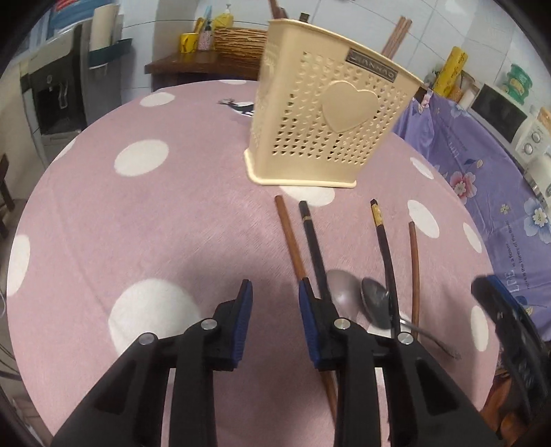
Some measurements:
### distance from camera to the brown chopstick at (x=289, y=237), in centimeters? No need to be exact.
17cm

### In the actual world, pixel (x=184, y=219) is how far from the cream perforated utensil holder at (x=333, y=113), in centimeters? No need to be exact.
15cm

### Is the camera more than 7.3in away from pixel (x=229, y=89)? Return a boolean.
True

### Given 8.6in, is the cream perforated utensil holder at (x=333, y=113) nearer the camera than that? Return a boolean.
True

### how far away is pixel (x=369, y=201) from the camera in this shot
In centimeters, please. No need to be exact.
24cm

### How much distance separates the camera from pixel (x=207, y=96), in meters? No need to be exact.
0.32m

